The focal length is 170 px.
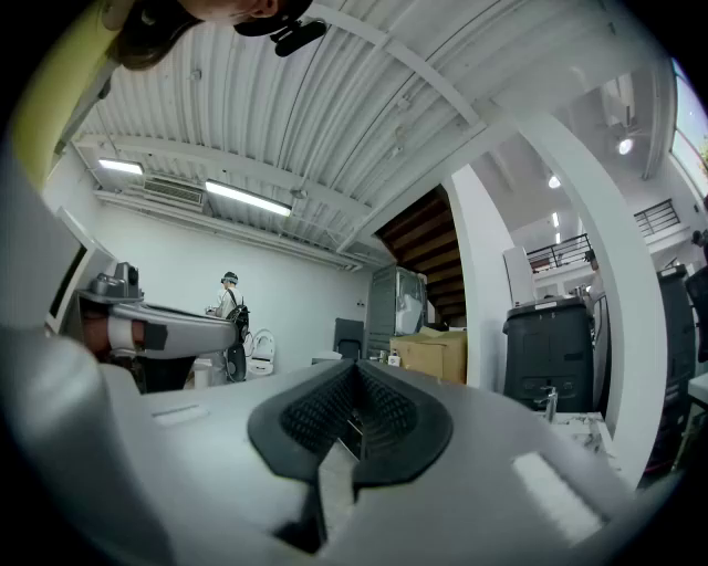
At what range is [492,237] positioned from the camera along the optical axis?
5.186ft

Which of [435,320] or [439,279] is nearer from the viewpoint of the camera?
[439,279]

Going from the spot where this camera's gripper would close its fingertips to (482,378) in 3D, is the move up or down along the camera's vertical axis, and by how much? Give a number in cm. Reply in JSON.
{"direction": "down", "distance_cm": 58.3}

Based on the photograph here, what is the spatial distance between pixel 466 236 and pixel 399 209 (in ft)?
3.309

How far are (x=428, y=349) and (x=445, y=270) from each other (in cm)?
181.5

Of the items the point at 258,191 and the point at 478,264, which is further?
the point at 258,191

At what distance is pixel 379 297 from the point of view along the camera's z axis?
6.645 ft

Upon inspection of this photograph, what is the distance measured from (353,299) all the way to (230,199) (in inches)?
118.53

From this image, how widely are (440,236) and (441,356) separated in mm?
1753

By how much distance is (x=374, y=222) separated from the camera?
225.6 cm

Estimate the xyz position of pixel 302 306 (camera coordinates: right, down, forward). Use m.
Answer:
(-1.013, 0.512, 3.058)

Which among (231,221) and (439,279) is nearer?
(439,279)

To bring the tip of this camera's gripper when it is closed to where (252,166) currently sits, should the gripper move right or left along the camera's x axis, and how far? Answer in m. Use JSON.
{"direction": "left", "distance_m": 1.196}

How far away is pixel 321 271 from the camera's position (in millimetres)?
3424

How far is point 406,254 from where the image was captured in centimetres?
266.3

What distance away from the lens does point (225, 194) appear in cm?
161.3

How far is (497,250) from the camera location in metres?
1.560

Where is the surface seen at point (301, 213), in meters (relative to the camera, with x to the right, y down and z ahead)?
(-0.883, -1.064, 2.530)

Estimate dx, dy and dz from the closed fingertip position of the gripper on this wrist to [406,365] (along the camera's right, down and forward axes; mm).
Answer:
(370, 566, 1000)

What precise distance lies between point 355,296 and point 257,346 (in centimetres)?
217.9

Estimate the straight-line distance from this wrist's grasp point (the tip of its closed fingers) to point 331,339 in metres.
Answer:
3.293

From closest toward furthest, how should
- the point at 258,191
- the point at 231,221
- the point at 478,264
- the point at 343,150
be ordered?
the point at 478,264 < the point at 343,150 < the point at 258,191 < the point at 231,221

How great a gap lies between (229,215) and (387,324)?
328.7 cm

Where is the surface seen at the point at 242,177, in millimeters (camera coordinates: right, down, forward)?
(-1541, -1393, 1812)

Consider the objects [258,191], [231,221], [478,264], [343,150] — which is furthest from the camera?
[231,221]

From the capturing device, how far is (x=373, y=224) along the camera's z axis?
2.300 m

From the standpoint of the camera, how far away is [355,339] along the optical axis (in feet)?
10.557
